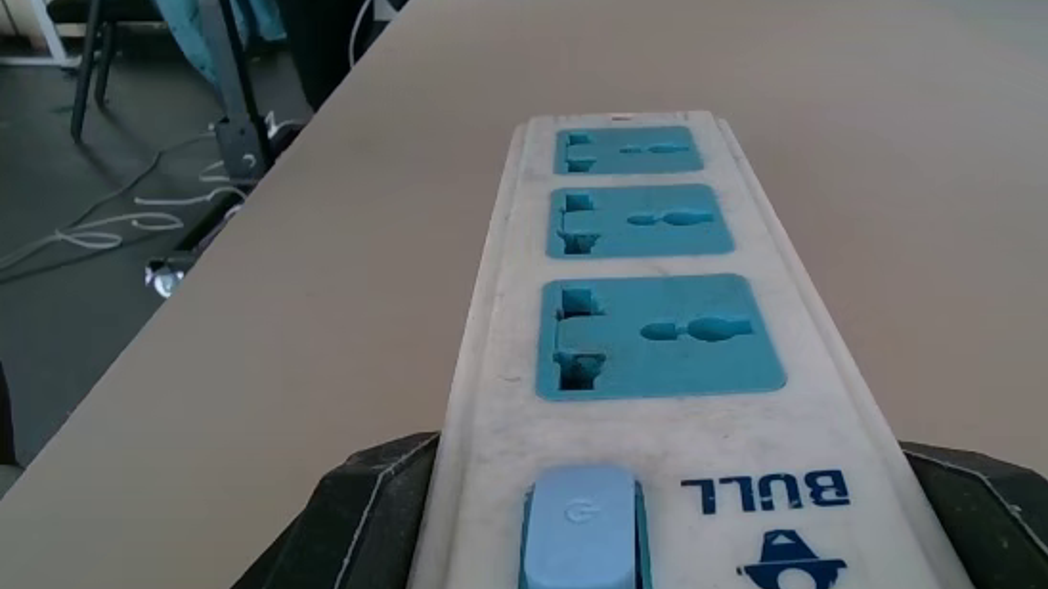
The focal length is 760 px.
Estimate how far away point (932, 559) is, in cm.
7.3
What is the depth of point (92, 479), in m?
0.136
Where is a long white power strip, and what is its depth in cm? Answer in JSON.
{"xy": [691, 578], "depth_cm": 7.2}
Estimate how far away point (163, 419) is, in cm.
15.1
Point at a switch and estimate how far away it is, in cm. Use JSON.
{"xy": [580, 559], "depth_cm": 7.0}
